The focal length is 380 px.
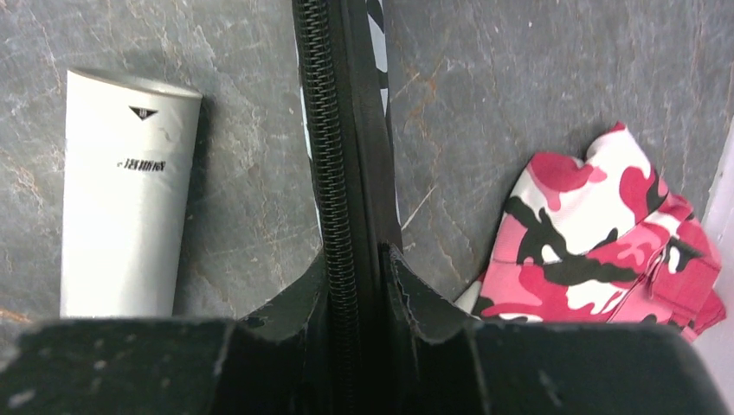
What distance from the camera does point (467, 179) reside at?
312 mm

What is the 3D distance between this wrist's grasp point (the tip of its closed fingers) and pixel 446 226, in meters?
0.189

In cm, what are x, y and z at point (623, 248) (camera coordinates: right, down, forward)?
(22.8, 3.5, 32.7)

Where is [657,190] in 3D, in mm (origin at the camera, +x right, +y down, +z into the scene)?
(253, -16, 321)

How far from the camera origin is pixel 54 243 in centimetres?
26.6

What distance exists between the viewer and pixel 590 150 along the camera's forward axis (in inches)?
11.98

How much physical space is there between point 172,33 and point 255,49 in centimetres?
5.1

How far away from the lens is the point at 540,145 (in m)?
0.315

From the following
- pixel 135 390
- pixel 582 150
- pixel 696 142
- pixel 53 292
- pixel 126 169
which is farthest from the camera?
pixel 696 142

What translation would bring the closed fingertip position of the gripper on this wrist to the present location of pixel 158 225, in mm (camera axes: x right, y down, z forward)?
(-122, -7, 74)

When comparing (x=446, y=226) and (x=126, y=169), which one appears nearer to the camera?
(x=126, y=169)

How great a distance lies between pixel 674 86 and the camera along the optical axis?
0.320 metres

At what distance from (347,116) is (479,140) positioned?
231 millimetres

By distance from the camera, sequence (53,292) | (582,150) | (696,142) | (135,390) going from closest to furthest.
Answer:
(135,390) → (53,292) → (582,150) → (696,142)

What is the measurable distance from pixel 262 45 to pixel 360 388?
0.227 m

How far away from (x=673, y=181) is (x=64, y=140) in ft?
1.667

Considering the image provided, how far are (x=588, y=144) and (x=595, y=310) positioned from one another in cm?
15.2

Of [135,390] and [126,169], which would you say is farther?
[126,169]

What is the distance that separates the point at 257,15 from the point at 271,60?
0.093ft

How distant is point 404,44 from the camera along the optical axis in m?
0.265

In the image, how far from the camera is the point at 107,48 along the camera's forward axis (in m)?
0.233

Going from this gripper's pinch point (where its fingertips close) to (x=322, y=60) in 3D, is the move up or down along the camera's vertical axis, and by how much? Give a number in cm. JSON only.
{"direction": "up", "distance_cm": 5.3}

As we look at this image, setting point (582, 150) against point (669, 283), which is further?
point (669, 283)

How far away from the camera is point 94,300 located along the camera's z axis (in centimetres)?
22.5

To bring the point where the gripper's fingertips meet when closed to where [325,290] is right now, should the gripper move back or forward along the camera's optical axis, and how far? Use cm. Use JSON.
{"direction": "back", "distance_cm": 5.3}

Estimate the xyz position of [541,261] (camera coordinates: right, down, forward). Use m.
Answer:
(0.148, 0.044, 0.314)

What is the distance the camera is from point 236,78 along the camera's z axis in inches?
9.95
